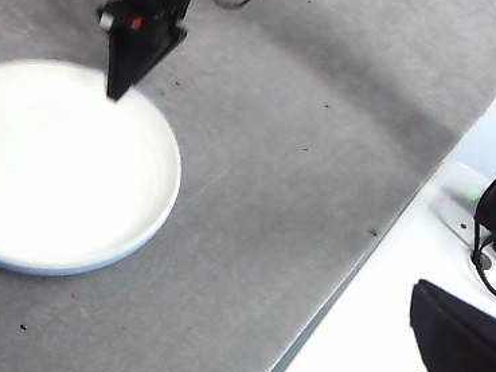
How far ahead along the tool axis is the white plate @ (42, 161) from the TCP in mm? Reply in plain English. Close to 400 mm.
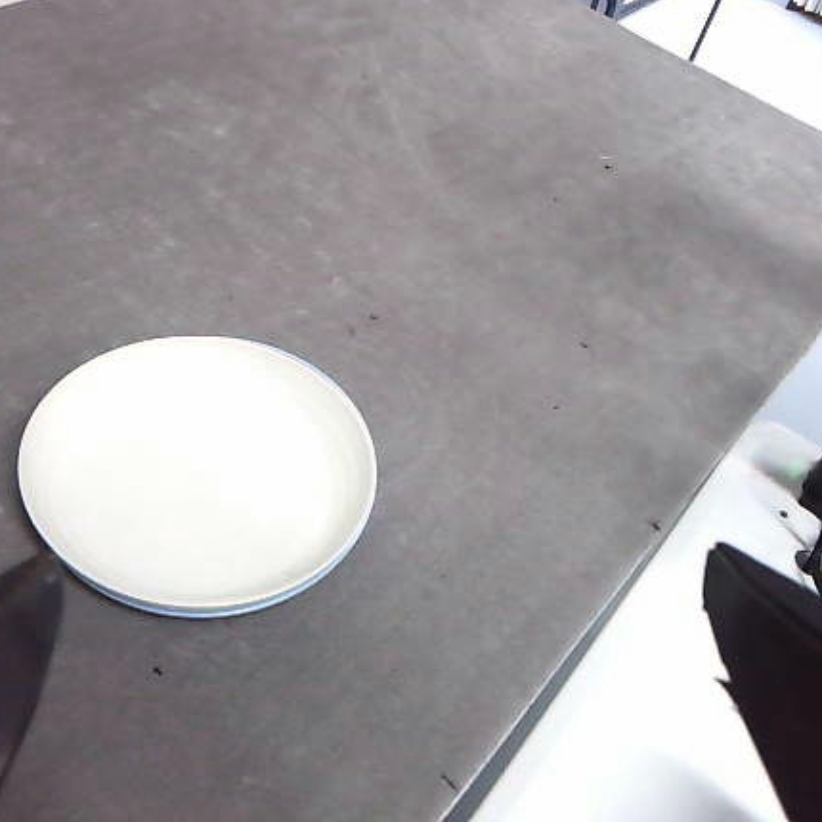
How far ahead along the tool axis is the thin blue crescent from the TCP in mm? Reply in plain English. Close to 328 mm.
